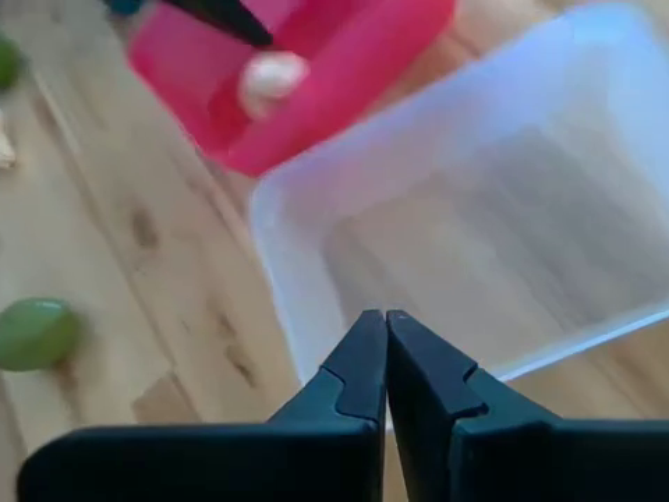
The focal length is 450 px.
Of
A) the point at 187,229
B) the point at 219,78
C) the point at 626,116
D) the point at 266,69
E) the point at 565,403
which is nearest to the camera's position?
the point at 565,403

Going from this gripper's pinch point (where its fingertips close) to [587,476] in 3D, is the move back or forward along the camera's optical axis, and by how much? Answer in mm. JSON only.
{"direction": "back", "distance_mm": 74}

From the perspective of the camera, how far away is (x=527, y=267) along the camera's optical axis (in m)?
0.229

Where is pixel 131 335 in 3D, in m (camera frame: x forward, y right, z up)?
(0.310, -0.137, -0.057)

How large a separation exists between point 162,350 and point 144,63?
19.2 centimetres

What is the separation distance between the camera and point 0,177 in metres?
0.408

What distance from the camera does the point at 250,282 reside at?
0.942 feet

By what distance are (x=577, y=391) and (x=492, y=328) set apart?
0.047m

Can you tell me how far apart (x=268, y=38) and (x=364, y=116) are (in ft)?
0.361

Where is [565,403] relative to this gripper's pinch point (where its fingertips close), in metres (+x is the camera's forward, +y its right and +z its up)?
(0.098, 0.094, -0.053)

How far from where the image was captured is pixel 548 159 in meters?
0.239

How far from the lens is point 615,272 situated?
0.213 m

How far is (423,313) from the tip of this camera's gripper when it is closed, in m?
0.139

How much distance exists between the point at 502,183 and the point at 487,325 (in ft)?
0.256

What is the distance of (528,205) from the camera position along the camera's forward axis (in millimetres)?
236

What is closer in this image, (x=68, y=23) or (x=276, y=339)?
(x=276, y=339)

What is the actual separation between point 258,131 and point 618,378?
21.1cm

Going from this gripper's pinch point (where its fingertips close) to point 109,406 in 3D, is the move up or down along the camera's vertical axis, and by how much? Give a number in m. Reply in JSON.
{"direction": "down", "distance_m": 0.084}

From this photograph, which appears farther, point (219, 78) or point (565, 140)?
point (219, 78)

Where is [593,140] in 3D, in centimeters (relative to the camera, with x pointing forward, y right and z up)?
(23.3, 13.6, 5.8)

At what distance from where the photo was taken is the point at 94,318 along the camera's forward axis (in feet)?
1.069

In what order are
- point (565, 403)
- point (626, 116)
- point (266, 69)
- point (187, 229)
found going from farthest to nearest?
point (187, 229)
point (266, 69)
point (626, 116)
point (565, 403)

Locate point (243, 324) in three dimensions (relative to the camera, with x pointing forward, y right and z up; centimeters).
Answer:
(28.1, -5.6, -4.5)

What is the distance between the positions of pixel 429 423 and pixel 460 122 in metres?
0.227

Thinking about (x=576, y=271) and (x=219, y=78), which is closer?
(x=576, y=271)

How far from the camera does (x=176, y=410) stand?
0.282 metres

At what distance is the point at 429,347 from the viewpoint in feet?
0.270
